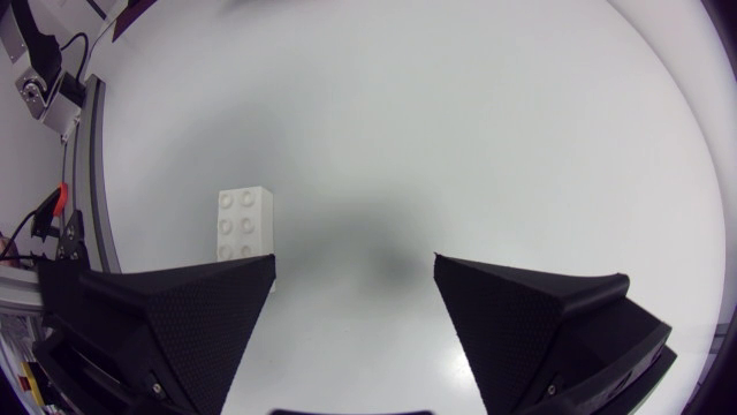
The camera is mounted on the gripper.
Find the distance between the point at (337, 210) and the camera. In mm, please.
About 161 millimeters.

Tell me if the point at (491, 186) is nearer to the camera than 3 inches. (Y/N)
N

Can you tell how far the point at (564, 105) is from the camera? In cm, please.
16.6 centimeters from the camera.

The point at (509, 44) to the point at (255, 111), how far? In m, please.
That's roughly 0.235 meters.

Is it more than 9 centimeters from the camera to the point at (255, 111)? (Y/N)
Y

